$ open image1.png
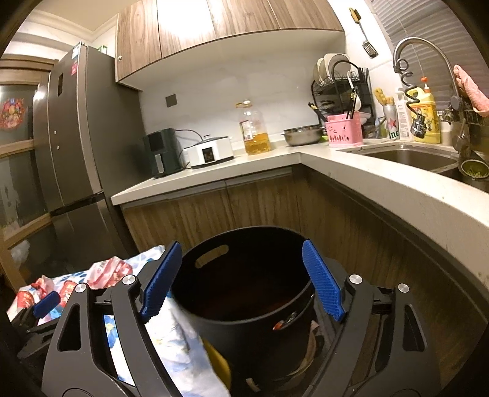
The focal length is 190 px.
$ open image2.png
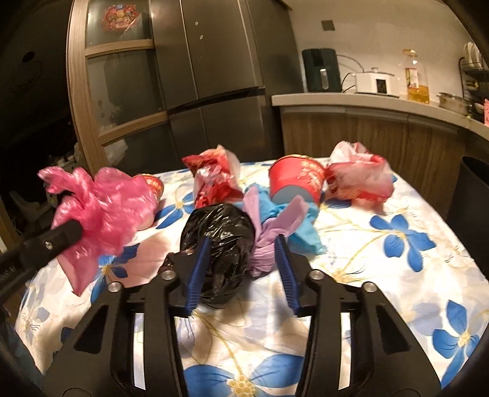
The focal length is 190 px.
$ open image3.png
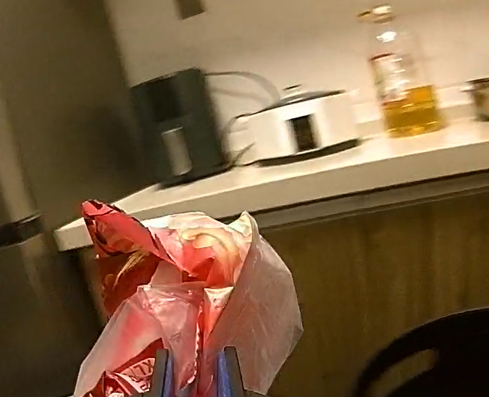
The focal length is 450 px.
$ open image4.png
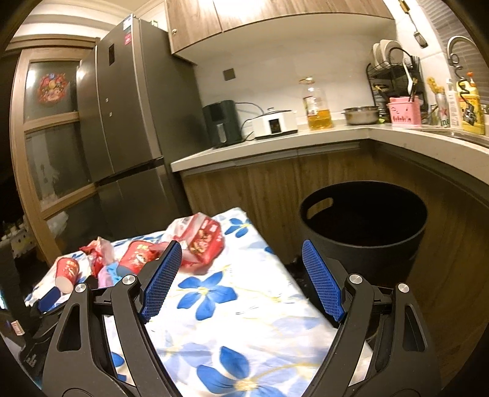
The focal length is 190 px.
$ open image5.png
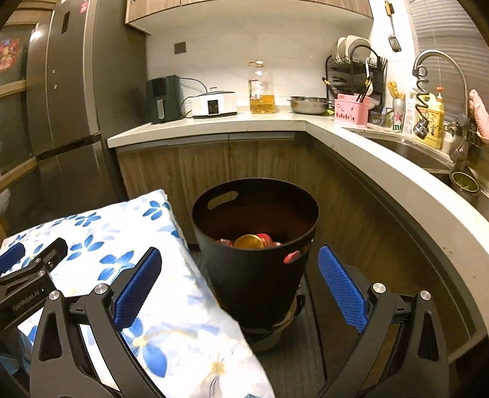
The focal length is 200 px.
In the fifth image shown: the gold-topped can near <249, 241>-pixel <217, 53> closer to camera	the gold-topped can near <249, 241>
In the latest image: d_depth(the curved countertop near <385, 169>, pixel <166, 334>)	8 cm
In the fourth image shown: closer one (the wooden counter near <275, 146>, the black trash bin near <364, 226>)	the black trash bin
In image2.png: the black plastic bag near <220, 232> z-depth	13 cm
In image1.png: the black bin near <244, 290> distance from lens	38 cm
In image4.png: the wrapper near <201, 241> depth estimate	36 cm
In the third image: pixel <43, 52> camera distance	98 cm
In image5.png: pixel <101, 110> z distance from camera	70 cm
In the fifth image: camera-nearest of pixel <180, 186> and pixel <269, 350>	pixel <269, 350>
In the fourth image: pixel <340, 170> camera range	75 cm
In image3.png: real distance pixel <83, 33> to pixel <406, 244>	104 cm
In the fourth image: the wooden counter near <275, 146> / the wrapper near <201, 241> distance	56 cm
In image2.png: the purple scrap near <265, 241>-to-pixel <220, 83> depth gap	61 cm
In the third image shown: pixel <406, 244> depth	77 cm
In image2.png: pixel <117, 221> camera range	13 cm
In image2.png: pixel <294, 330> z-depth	11 cm
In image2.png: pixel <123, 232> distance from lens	13 cm
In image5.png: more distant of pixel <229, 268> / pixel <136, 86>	pixel <136, 86>
